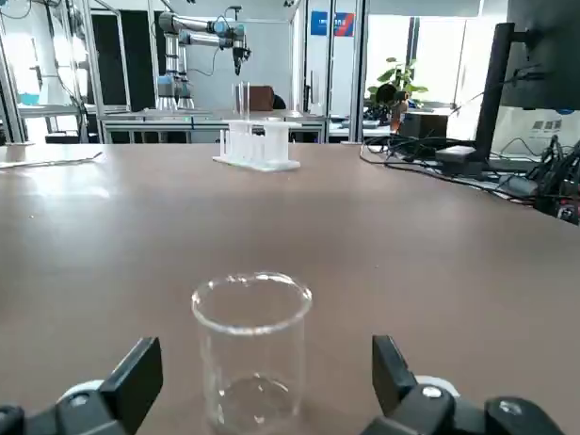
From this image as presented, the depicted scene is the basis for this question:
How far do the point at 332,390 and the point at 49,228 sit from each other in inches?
14.82

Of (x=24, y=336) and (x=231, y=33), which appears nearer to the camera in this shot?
(x=24, y=336)

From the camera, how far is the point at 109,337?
217 millimetres

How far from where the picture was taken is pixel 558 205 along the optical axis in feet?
1.667

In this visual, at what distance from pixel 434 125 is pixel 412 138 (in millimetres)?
72

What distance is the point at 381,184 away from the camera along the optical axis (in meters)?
0.674

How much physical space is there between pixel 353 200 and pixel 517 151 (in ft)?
2.878

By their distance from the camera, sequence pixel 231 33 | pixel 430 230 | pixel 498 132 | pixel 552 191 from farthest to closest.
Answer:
pixel 231 33
pixel 498 132
pixel 552 191
pixel 430 230

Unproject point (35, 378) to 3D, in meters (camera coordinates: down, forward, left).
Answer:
(0.082, 0.183, 0.130)

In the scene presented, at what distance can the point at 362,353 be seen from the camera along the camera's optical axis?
20.7 centimetres

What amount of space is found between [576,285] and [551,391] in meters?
0.152

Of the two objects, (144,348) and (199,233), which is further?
(199,233)

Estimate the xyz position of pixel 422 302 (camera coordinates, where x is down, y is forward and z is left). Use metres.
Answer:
(0.062, 0.263, -0.096)

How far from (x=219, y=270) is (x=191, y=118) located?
5.828 ft

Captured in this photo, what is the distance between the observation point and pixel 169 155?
1.000 meters

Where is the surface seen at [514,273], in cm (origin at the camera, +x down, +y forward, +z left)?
(4.9, 31.3, -19.4)

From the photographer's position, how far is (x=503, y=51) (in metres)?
0.858

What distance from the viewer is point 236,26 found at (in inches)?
96.79

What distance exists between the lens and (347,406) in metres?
0.170

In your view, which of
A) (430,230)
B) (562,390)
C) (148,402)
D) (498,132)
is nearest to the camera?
(148,402)

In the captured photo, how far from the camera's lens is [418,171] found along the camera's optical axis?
80.4cm

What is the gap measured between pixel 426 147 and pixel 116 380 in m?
0.972

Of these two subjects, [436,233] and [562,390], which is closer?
[562,390]
